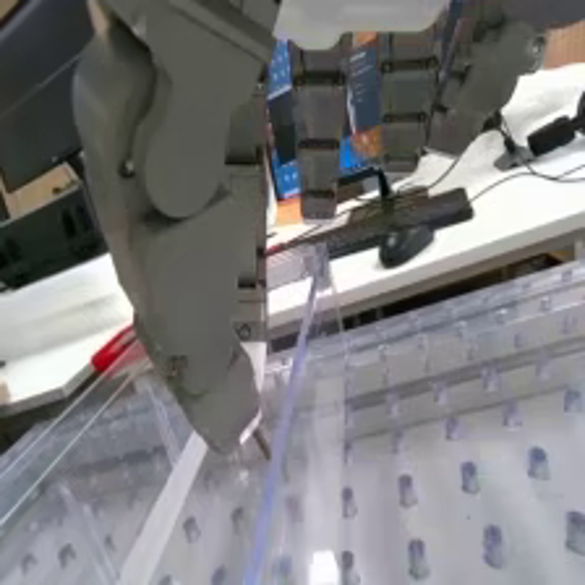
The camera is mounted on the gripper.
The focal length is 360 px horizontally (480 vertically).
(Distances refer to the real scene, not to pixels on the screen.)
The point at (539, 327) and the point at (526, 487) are 10.1 centimeters apart.
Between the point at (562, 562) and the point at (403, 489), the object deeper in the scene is the point at (403, 489).
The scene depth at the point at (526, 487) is 12.3 centimeters.
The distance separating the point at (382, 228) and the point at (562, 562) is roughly 64.3 centimeters.
